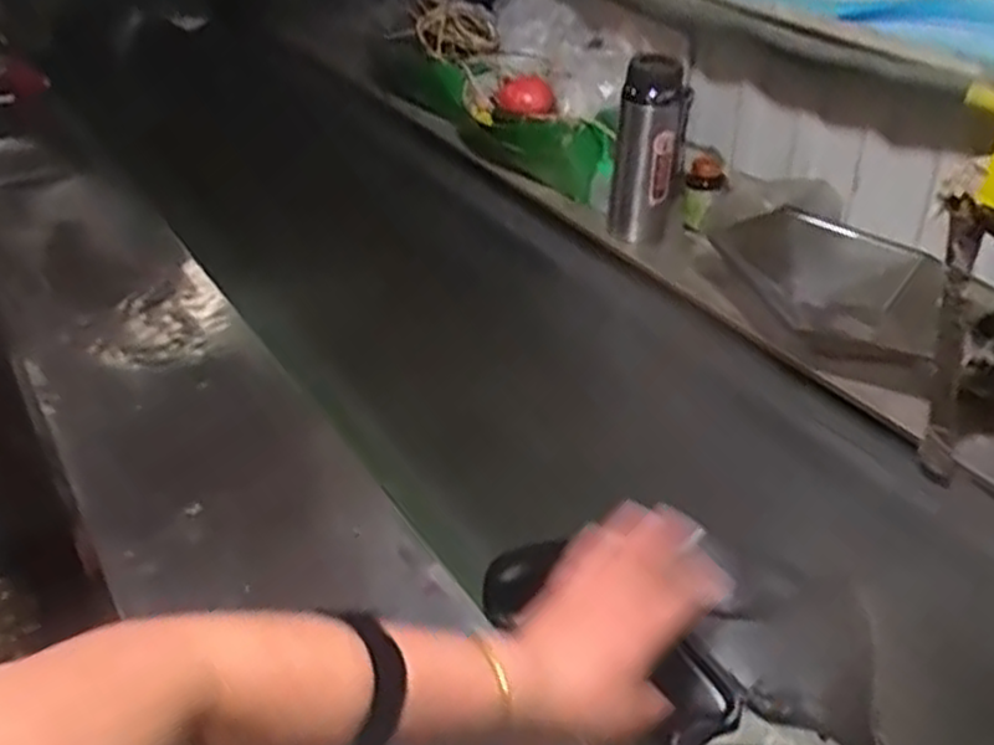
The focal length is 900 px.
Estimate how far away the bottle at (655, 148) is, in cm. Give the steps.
Opposite edges: (664, 55), (631, 244)
Physical span: about 24.7 cm
Apparent span = sqrt((664 - 631)^2 + (244 - 55)^2) = 192 px
Distance = focal length * physical span / apparent span = 900 * 24.7 / 192 = 115.8 cm
